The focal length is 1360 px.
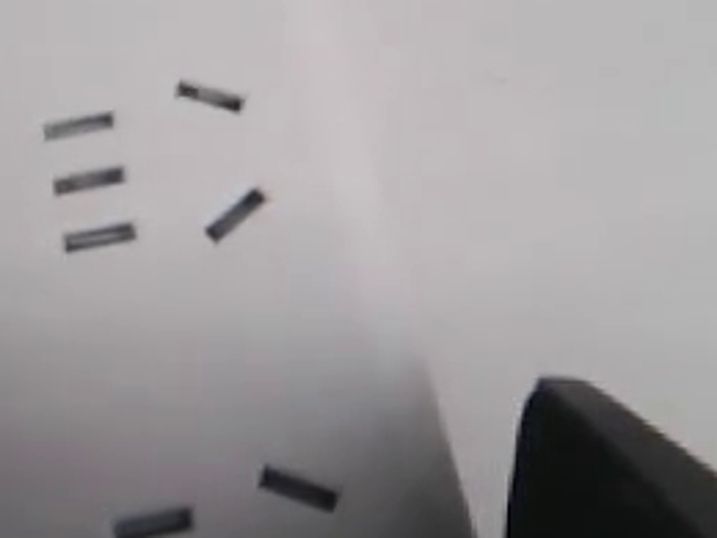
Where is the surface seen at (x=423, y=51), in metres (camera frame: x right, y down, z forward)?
(0.009, -0.029, 0.180)

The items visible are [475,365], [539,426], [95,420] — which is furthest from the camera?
[475,365]

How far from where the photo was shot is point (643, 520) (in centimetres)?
9.8

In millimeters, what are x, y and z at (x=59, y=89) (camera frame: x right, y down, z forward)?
(-32, -19, 143)

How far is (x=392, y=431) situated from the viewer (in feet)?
0.45

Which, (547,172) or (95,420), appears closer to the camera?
(95,420)

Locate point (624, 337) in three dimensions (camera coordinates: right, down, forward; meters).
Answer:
(0.031, 0.008, 0.172)

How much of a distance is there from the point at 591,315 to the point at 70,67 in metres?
0.07

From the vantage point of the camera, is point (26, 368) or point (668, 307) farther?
point (668, 307)

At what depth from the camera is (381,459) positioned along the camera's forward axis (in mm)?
135

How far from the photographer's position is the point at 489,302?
0.17 meters

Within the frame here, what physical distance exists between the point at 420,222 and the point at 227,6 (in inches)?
1.59

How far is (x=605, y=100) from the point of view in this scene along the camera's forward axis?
181mm

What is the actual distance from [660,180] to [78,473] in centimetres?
8.6

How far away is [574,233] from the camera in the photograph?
17.5 cm

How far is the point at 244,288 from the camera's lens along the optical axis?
0.14 m

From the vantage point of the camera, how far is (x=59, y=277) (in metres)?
0.14

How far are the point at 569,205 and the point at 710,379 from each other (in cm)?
2.6

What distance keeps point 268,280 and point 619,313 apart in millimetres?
52

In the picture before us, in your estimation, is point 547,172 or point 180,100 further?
point 547,172

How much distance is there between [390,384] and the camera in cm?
13.8

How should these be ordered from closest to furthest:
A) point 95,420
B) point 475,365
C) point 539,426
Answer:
1. point 539,426
2. point 95,420
3. point 475,365

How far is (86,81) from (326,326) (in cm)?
3.7
